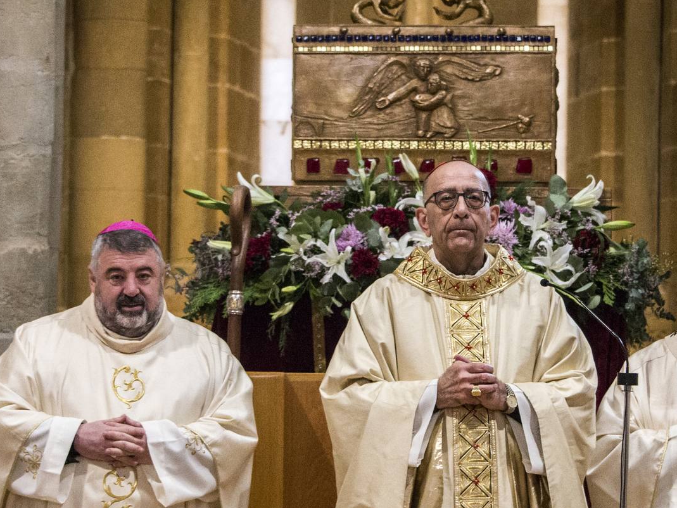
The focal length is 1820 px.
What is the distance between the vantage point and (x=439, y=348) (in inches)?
246

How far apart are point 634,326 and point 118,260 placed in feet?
7.65

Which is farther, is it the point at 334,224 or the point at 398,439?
the point at 334,224

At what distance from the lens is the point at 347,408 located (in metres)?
6.06

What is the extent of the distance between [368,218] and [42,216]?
6.34 feet

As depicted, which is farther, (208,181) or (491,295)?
(208,181)

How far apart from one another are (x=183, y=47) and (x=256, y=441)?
671 centimetres

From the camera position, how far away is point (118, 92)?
12.2 m

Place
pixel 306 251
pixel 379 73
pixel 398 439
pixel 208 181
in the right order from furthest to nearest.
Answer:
1. pixel 208 181
2. pixel 379 73
3. pixel 306 251
4. pixel 398 439

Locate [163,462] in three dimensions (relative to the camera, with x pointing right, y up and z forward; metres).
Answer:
(-0.58, -0.69, 6.01)

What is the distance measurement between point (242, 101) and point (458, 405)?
7.09 m

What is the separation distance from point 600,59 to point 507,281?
675cm

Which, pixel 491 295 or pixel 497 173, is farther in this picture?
pixel 497 173

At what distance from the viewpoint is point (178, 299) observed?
1197 cm

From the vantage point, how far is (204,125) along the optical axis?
1251cm

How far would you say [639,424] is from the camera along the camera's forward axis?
6.23 m

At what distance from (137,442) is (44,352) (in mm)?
552

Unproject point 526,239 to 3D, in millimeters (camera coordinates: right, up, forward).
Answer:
(757, 57, 7295)

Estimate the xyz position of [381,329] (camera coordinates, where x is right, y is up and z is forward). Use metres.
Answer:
(0.15, -0.26, 6.21)

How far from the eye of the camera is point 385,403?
19.7 feet

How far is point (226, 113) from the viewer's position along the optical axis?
12671mm

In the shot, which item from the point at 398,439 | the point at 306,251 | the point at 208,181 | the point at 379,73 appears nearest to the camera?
the point at 398,439

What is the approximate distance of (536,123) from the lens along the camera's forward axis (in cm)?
844
